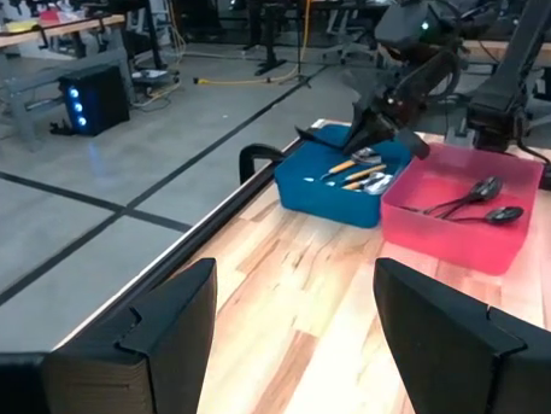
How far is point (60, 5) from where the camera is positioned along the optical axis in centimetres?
320.9

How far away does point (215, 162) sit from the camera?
2704 mm

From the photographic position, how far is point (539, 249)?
1.838 feet

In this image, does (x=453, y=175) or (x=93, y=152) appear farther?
(x=93, y=152)

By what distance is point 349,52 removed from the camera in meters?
4.944

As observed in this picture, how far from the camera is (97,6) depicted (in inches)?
130.94

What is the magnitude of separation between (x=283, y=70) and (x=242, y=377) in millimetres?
4575

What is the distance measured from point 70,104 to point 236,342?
10.887ft

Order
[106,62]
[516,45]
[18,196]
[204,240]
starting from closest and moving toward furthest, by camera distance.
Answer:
[204,240] < [516,45] < [18,196] < [106,62]

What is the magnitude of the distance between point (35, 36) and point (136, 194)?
159.1 centimetres

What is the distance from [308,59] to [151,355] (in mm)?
5254

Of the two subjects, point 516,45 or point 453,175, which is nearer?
point 516,45

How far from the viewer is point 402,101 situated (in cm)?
54.1

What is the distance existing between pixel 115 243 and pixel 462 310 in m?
2.088

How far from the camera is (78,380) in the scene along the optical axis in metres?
0.040

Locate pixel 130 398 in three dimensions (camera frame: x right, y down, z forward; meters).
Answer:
(-0.020, 0.027, 0.053)

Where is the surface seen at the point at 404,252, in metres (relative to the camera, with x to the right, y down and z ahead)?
(0.182, 0.065, 0.561)

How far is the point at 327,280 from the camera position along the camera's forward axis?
1.700 ft

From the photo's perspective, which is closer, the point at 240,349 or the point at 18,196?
the point at 240,349

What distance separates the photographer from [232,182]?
8.019 feet

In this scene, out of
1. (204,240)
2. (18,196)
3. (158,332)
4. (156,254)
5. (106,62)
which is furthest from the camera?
(106,62)

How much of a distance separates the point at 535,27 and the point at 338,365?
23.73 inches

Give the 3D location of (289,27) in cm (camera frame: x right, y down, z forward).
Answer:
(19.0, -242.5, 526.6)
